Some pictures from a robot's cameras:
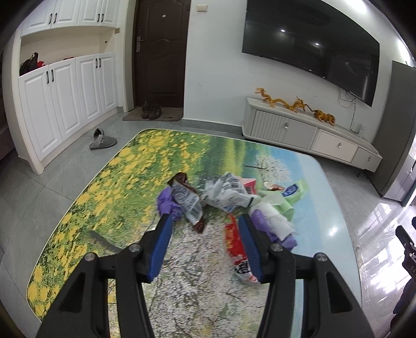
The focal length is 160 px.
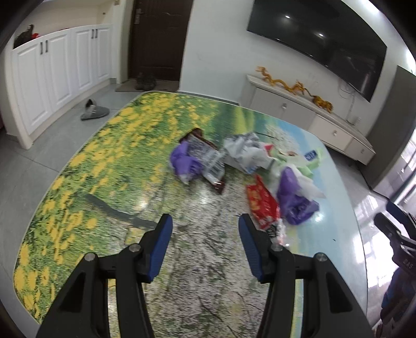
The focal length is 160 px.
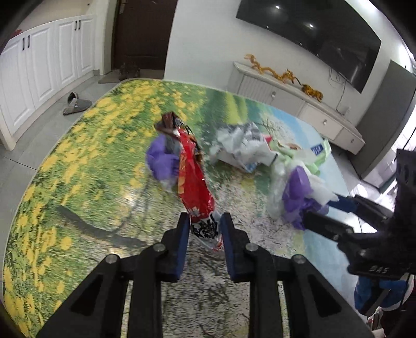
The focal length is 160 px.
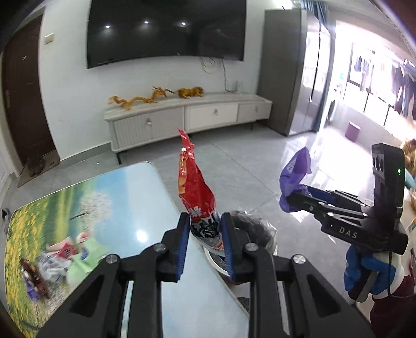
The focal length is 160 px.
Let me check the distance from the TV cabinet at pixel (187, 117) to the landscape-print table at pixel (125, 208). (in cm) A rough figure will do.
~113 cm
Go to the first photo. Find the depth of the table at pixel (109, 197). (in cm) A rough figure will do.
~26 cm
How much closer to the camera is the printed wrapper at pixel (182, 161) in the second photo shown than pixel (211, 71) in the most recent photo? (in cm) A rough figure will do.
122 cm
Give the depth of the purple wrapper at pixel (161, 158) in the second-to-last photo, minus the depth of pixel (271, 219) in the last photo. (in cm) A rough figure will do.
-71 cm
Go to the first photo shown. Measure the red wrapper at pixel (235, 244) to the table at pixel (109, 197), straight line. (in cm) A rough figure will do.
~24 cm
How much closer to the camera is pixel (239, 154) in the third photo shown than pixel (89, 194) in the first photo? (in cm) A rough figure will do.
9 cm
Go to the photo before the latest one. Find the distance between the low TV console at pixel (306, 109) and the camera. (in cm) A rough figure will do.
~110 cm
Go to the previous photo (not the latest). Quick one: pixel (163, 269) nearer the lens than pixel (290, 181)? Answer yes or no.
Yes
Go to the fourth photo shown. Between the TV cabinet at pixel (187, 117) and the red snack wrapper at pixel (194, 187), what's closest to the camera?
The red snack wrapper
